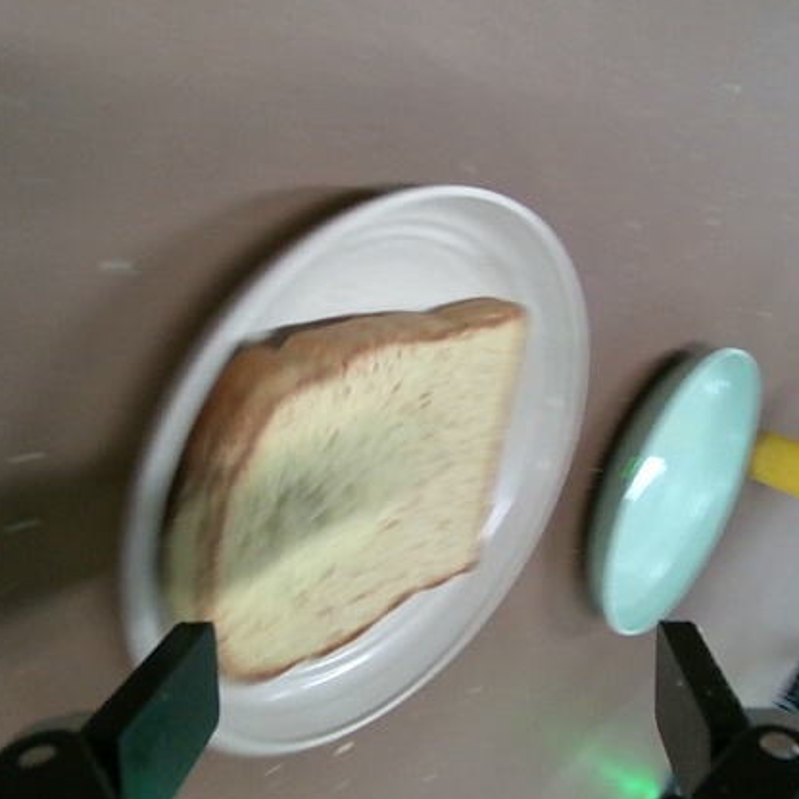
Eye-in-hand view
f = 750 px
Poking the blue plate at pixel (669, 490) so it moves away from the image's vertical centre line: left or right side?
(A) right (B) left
(B) left
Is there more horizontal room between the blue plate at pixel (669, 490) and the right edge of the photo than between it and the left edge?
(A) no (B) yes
(A) no
